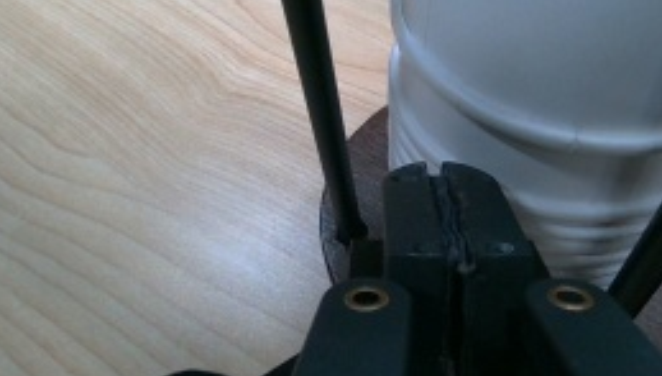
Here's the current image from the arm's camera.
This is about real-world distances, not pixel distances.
Q1. I want to know how far the spot at pixel (630, 303) is from the spot at pixel (561, 1).
A1. Straight line: 44 mm.

Q2. What's the distance to the spot at pixel (630, 303) from the camera position?
A2. 77 mm, roughly.

Q3. What depth does the camera see the spot at pixel (24, 98) at?
A3. Around 213 mm.

Q4. Along the viewing direction, how far away is the spot at pixel (402, 85)?
A4. Somewhere near 96 mm.

Q5. How far off is the spot at pixel (402, 85) from the spot at pixel (200, 29)?
A5. The distance is about 155 mm.

